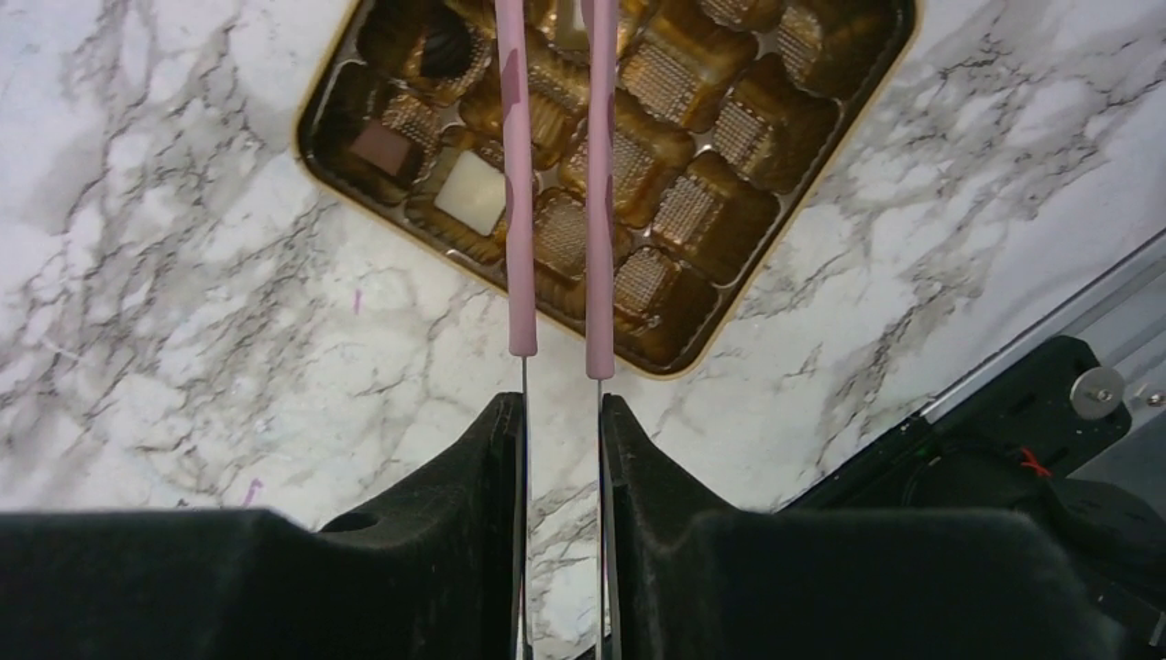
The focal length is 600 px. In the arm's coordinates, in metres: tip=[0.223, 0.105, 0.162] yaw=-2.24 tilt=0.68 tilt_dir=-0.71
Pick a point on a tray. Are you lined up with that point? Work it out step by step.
Tray: at (710, 74)
Where the gripper would land, going straight down: (568, 330)
Offset right in the image ≈ 0.064 m
Offset up in the image ≈ 0.106 m
Image right, in the arm's axes = (cos(yaw), sin(yaw)) = (cos(-2.24), sin(-2.24)) = (-0.620, -0.784)
Image up, in the arm's axes = (-sin(yaw), cos(yaw)) = (0.784, -0.620)
Move = offset right · image right + offset up · image up = 0.064 · (-0.620, -0.784) + 0.106 · (0.784, -0.620) = (0.043, -0.116) m
Goal = tip + move = (0.223, 0.105) + (0.043, -0.116) = (0.266, -0.011) m
Distance to move = √(0.043² + (-0.116)²) = 0.124 m
Lined up (within 0.02 m)? 0.124 ≥ 0.02, so no
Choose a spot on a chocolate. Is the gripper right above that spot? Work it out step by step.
Chocolate: at (382, 145)
Where the gripper would land, going straight down: (568, 330)
Offset right in the image ≈ -0.071 m
Offset up in the image ≈ 0.075 m
Image right, in the arm's axes = (cos(yaw), sin(yaw)) = (cos(-2.24), sin(-2.24)) = (-0.620, -0.784)
Image up, in the arm's axes = (-sin(yaw), cos(yaw)) = (0.784, -0.620)
Move = offset right · image right + offset up · image up = -0.071 · (-0.620, -0.784) + 0.075 · (0.784, -0.620) = (0.103, 0.009) m
Goal = tip + move = (0.223, 0.105) + (0.103, 0.009) = (0.326, 0.114) m
Distance to move = √(0.103² + 0.009²) = 0.103 m
Lined up (within 0.02 m)? 0.103 ≥ 0.02, so no
